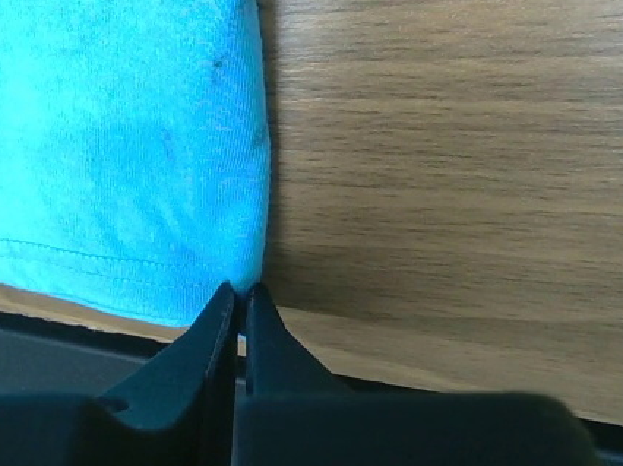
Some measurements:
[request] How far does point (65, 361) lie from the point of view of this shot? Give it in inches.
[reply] 8.0 in
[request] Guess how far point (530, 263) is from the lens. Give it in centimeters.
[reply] 12.4 cm
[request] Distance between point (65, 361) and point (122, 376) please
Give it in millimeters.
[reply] 24 mm
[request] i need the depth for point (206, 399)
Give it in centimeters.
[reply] 8.2 cm
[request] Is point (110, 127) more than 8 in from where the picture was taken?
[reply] no
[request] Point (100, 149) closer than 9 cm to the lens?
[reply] no
